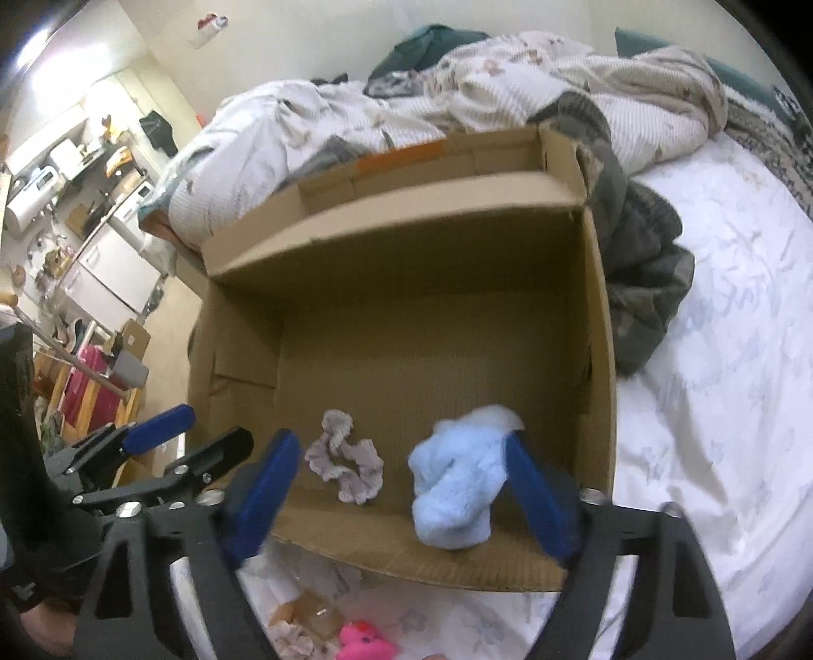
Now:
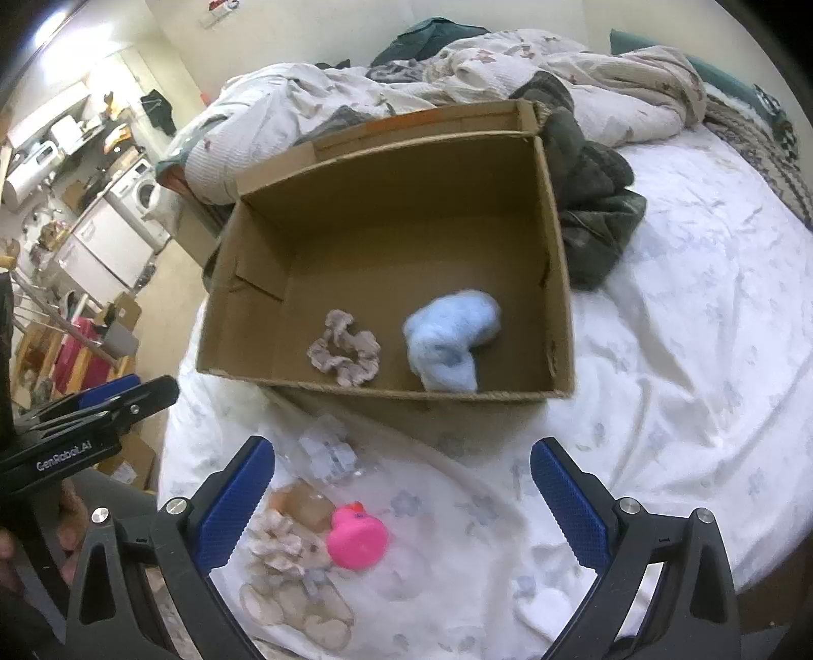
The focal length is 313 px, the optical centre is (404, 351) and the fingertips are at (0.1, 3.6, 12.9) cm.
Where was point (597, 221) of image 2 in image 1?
[644, 302]
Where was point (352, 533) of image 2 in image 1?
[360, 654]
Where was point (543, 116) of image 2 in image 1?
[592, 172]
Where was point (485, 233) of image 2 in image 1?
[506, 316]
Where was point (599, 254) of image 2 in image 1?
[643, 342]
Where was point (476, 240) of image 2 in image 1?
[496, 325]
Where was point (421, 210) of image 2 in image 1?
[428, 287]
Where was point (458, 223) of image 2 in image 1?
[473, 300]
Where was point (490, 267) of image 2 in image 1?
[512, 363]
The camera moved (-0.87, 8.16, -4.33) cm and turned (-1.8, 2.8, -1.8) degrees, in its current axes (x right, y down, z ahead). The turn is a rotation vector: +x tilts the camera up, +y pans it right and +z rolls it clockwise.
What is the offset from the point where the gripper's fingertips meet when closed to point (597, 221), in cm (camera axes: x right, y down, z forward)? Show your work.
Same point in image 1: (644, 302)
Lens distortion: too large to triangulate
Depth by eye ≈ 22.5 cm
Right of the camera ≈ 17.4 cm
Down from the camera ≈ -11.7 cm
Offset = (right, down, depth) - fingertips = (17.4, -11.7, 22.5) - (0.1, 3.6, 12.9) = (17.3, -15.3, 9.6) cm
Between the fingers? no
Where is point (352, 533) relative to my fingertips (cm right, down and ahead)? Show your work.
Same point in image 1: (360, 654)
Lens distortion: too large to triangulate
Depth by eye ≈ 18.4 cm
Right of the camera ≈ -3.5 cm
Down from the camera ≈ 12.3 cm
Offset = (right, down, depth) - fingertips = (-3.5, 12.3, 18.4) - (0.1, 3.6, 12.9) = (-3.6, 8.7, 5.5) cm
Between the fingers? no
